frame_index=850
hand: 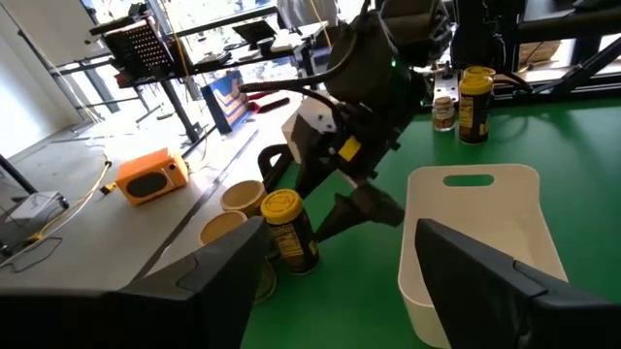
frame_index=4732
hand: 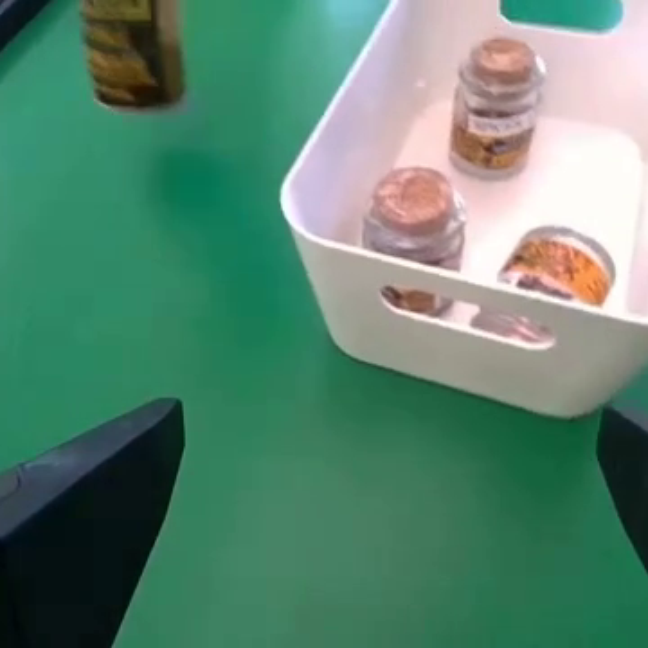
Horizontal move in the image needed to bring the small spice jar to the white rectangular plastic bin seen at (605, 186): right.
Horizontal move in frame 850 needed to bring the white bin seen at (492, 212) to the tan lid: left.
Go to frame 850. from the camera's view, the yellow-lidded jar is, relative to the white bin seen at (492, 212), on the left.
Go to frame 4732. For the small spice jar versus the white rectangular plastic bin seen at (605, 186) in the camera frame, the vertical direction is up.
